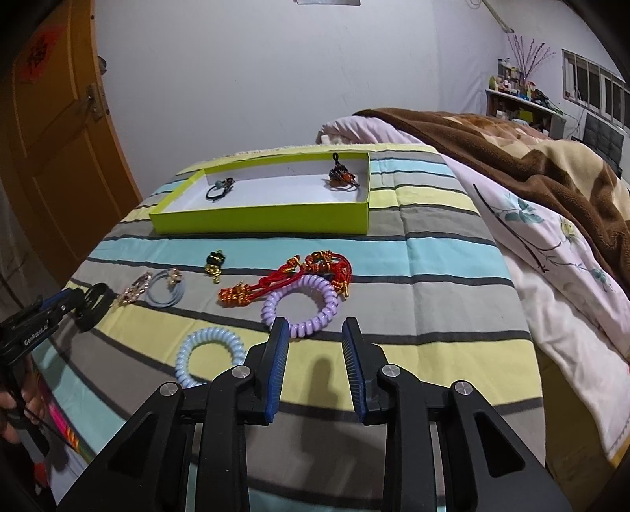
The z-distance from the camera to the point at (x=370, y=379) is 7.4 centimeters.
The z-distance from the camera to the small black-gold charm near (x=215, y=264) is 21.4 centimeters.
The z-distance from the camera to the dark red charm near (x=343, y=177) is 28.6 centimeters.
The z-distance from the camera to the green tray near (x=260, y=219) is 23.1 centimeters.
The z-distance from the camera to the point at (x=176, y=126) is 100.1 centimeters.
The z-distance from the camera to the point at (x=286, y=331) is 11.0 centimeters.
